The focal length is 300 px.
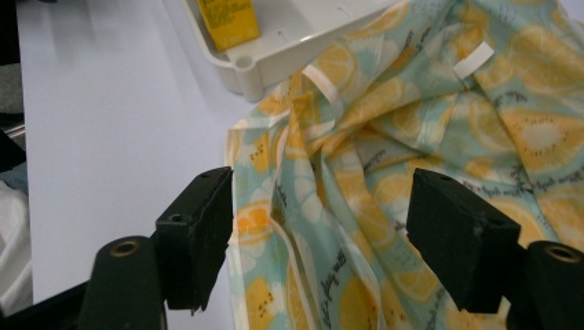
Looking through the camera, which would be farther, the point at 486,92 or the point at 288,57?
the point at 288,57

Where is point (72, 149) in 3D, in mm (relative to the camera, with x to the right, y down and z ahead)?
(-180, -13, 244)

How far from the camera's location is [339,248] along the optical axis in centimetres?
13.1

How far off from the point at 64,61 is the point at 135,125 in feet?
0.43

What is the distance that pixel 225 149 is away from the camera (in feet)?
0.74

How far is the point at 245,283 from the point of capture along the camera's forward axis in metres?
0.17

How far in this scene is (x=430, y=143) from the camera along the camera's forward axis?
0.19m

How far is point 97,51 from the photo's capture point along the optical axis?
30.1cm

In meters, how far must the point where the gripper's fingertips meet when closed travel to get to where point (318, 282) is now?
0.05

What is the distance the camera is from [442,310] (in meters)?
0.16

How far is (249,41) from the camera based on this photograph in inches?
10.87

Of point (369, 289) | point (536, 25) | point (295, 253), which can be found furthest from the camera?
point (536, 25)

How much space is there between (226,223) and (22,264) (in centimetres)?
29.4

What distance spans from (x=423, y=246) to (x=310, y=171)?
2.72 inches

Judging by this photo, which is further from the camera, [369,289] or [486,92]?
[486,92]

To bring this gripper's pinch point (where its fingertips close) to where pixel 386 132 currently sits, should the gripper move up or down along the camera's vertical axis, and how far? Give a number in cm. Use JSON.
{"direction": "up", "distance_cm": 2.8}

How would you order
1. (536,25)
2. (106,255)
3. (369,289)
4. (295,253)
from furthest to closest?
(536,25) > (295,253) > (369,289) > (106,255)

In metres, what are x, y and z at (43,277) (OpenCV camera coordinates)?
(-0.163, 0.074, 0.195)

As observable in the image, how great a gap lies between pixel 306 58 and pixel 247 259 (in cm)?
15.8

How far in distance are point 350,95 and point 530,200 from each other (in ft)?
0.44

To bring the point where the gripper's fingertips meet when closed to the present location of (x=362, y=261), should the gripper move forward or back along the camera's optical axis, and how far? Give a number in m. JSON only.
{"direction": "forward", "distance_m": 0.023}

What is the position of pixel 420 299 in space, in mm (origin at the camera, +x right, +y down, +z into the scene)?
(66, 69, 152)

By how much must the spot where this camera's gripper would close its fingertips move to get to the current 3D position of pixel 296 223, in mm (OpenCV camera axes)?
(-6, 22, 34)

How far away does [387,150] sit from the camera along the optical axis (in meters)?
0.20

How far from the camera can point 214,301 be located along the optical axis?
6.98 inches

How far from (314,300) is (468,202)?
0.09 meters

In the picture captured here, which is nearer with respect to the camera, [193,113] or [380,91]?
[380,91]
